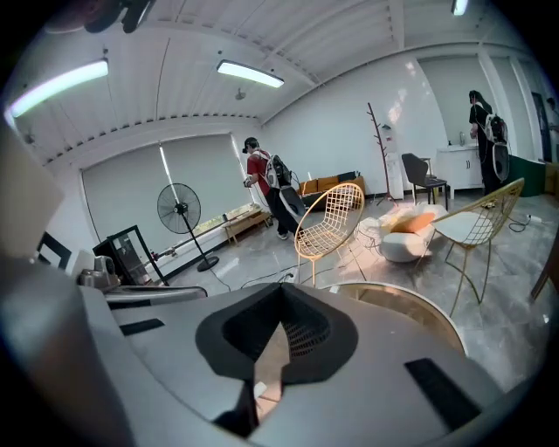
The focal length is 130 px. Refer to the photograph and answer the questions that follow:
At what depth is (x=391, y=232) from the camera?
0.862 m

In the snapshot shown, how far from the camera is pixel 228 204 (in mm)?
3036

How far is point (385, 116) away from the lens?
65.49 inches

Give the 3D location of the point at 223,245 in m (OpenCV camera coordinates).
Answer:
(-1.239, 0.601, 2.682)

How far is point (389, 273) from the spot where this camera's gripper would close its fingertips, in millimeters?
1146

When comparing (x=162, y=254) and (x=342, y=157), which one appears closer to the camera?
(x=162, y=254)

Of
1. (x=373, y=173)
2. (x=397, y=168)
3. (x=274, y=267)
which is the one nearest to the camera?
(x=274, y=267)

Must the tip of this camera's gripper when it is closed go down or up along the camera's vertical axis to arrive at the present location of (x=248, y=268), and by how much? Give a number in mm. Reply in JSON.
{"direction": "down", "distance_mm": 594}

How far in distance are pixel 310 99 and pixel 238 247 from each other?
142.30 inches

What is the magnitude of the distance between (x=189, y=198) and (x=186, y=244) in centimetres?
105.6

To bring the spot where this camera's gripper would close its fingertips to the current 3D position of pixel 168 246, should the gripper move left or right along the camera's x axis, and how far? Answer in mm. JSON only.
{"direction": "left", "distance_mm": 2167}

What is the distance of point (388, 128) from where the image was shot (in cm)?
166.5

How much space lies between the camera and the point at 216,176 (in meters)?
2.829

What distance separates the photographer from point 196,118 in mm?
2188

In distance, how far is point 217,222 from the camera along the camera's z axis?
2898mm

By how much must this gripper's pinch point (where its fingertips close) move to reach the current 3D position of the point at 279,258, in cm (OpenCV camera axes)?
(-1.5, 45.8, 149.8)

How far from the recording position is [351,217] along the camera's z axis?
6.581ft

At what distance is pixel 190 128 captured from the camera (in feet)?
7.313

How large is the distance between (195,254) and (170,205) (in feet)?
3.534

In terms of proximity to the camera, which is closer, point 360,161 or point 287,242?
point 287,242

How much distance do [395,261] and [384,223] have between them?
0.482 metres

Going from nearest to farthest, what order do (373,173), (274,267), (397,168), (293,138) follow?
(274,267)
(397,168)
(373,173)
(293,138)

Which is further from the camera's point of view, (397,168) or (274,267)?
(397,168)

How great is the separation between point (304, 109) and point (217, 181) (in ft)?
8.781

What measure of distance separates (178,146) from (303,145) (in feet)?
9.471

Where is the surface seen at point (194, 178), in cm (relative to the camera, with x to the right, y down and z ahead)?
(-185.0, -84.2, 248.3)

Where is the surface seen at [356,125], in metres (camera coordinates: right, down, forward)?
(1.513, -1.846, 2.107)
